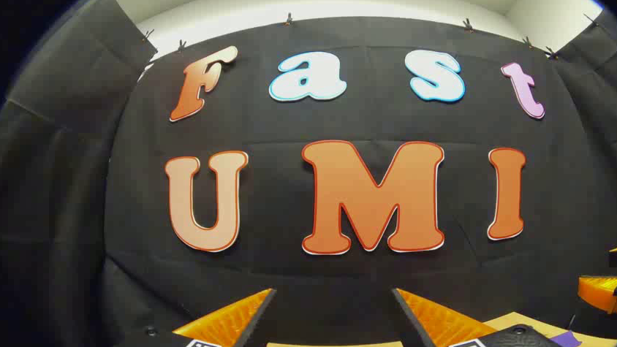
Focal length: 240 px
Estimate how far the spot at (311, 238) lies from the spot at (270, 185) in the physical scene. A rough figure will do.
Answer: 19 cm.
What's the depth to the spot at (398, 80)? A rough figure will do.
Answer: 64 cm.
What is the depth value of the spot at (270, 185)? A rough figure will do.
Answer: 62 cm.
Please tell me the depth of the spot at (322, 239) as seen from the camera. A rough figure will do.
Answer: 57 cm.
